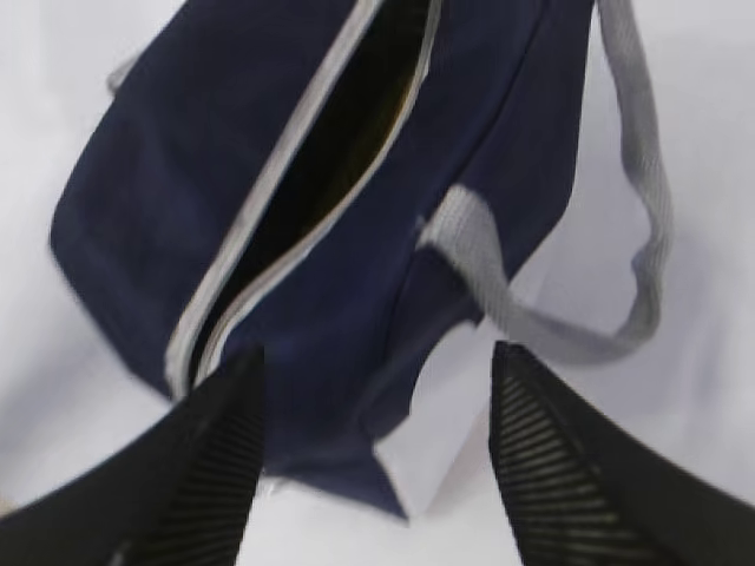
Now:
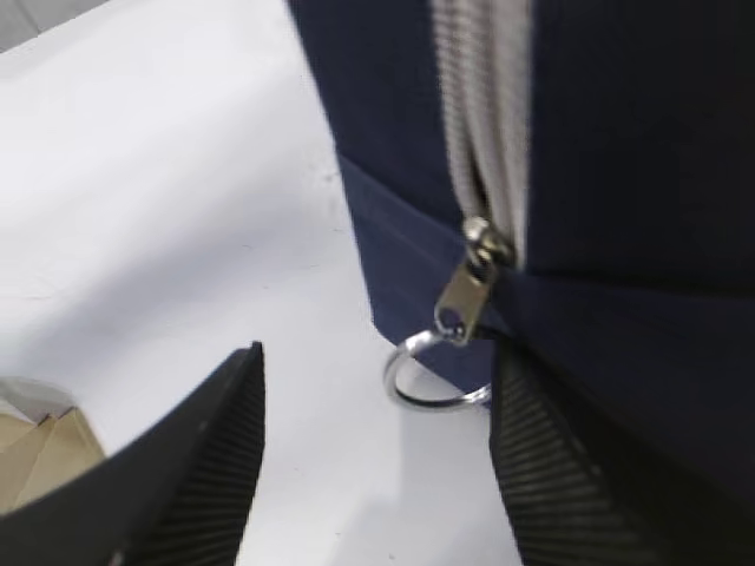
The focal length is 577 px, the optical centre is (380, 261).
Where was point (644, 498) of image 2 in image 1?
on the gripper
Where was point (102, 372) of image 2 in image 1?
[26, 471]
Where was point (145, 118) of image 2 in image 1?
out of view
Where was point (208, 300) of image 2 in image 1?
[87, 400]
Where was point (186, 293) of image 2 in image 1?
[68, 397]
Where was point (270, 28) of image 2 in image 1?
[50, 97]
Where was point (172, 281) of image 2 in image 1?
[52, 388]
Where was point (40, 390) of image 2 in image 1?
out of view
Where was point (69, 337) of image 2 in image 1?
out of view
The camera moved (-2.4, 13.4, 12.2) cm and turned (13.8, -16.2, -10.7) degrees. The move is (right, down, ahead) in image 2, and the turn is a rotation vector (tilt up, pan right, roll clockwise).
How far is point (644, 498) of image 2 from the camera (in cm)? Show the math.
Same point in image 1: it moves with the camera, so can't triangulate
Depth by eye: about 6.8 cm
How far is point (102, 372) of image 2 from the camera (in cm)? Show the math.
Same point in image 1: (26, 471)
Lens distortion: small
With the camera's turn undone = (26, 471) rotated by (-13.8, 16.2, 10.7) degrees = (155, 548)
Disparity in y = 548 - 372 = 176 px
Pixels from centre = 548 - 261 = 287 px
Depth = (focal length * move down - pixels from centre * move ahead) / disparity = (577 * 13.4 - 287 * 12.2) / 176 = (7731.8 - 3501.4) / 176 = 4230.4 / 176 = 24.0 cm
